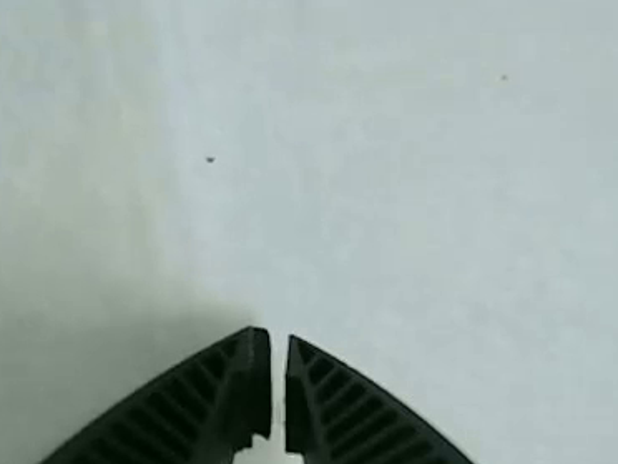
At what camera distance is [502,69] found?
139 mm

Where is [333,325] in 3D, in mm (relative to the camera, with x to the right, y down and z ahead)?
(4, 16, 132)

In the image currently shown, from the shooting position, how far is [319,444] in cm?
9.9

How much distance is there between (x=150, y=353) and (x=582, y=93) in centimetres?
9.3

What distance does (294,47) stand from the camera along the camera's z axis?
0.425ft

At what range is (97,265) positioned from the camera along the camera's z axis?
12.2cm

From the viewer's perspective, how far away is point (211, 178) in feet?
0.415

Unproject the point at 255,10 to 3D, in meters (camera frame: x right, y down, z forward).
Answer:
(-0.009, -0.037, 0.128)

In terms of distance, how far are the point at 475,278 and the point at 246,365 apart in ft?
0.159

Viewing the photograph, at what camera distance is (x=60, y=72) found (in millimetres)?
121

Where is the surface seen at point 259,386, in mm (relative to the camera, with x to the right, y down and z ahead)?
(-8, 24, 117)

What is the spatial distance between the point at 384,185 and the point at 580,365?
52mm

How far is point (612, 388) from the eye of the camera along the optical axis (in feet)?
0.476

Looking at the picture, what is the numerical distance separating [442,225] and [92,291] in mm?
62

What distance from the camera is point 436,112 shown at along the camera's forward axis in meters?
0.136

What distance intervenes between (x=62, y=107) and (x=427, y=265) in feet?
0.223

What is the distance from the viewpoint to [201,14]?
4.96 inches

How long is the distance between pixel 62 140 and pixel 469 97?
0.234ft
